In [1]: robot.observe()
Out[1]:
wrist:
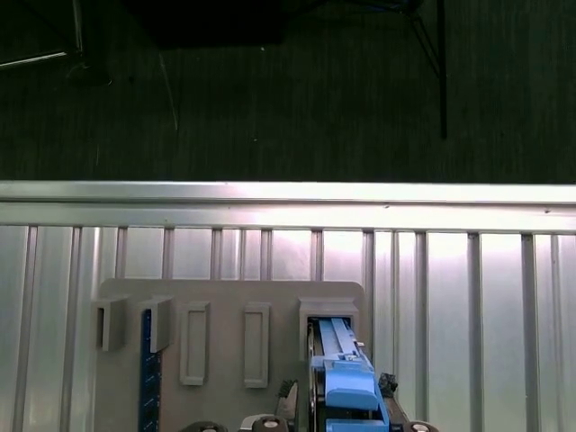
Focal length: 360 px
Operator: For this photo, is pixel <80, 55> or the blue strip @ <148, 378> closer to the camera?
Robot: the blue strip @ <148, 378>
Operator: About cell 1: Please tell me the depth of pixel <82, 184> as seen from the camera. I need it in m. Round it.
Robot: approx. 0.27 meters
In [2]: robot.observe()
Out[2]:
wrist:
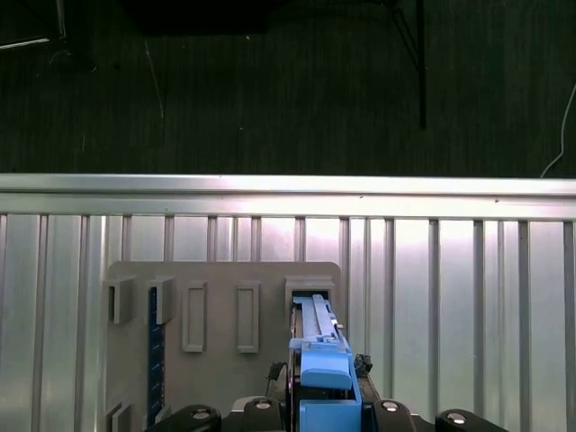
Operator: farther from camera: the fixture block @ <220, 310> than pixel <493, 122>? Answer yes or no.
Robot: no
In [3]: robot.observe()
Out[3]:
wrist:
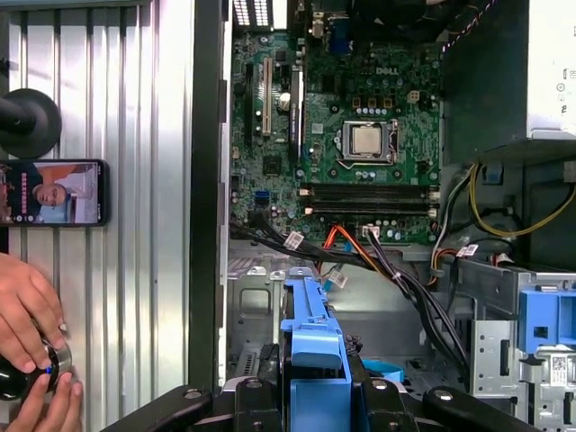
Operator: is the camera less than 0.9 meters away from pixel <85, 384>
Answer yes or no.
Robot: yes
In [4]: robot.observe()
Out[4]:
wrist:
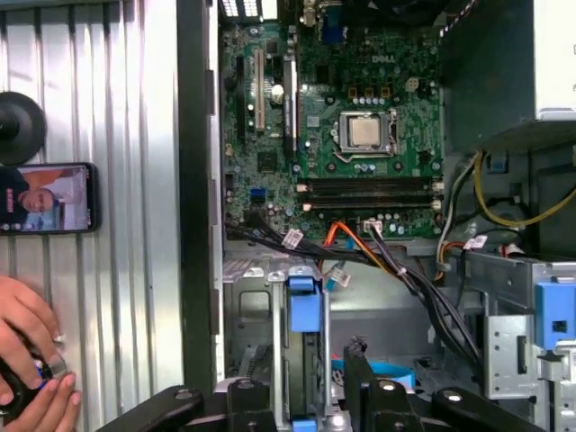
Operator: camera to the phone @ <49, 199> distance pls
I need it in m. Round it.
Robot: approx. 0.40 meters
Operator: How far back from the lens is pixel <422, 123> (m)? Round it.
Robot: approx. 0.40 meters
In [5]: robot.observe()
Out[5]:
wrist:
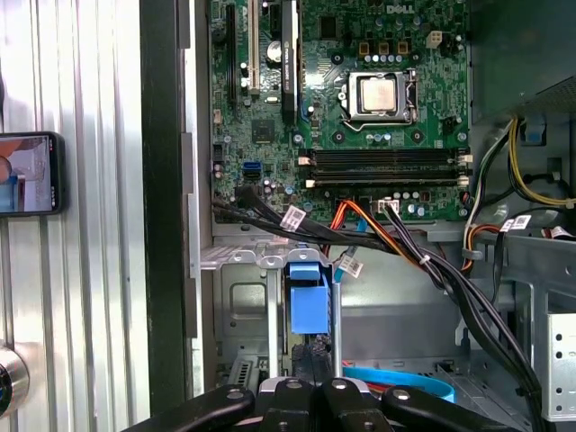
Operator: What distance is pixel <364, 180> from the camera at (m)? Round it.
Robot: approx. 0.33 meters
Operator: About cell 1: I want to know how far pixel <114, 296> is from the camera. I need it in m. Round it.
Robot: approx. 0.26 meters
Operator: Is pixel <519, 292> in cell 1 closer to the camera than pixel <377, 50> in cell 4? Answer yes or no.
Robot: yes
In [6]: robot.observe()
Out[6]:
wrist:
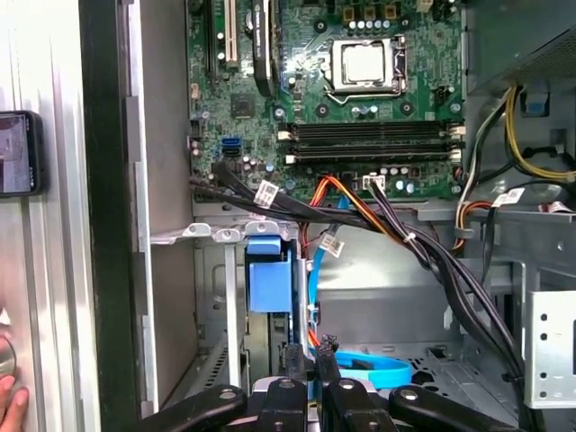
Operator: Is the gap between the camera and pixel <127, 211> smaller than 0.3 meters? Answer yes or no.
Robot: yes
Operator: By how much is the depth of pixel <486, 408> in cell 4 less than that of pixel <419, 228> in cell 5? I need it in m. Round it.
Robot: 0.25 meters
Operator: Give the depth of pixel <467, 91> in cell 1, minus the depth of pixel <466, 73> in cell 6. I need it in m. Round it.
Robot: 0.71 meters
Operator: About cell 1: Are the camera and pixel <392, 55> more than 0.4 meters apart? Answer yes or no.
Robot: yes
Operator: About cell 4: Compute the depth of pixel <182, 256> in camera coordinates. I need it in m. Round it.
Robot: approx. 0.24 meters
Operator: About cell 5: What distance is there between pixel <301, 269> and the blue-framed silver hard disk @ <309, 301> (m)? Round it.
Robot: approx. 0.02 meters
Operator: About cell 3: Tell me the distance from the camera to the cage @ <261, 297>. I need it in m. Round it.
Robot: approx. 0.43 meters
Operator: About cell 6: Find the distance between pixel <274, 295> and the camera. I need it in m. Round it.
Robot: approx. 0.18 meters
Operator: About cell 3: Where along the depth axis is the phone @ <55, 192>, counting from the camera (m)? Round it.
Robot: approx. 0.42 meters
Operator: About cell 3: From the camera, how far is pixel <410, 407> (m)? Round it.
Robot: approx. 0.11 meters
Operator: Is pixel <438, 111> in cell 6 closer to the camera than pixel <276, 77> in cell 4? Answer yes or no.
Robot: yes
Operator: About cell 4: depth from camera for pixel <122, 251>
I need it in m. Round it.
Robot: approx. 0.41 meters
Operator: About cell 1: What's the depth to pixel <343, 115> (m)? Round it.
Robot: approx. 1.05 meters
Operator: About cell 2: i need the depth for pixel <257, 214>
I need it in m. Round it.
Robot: approx. 0.32 meters
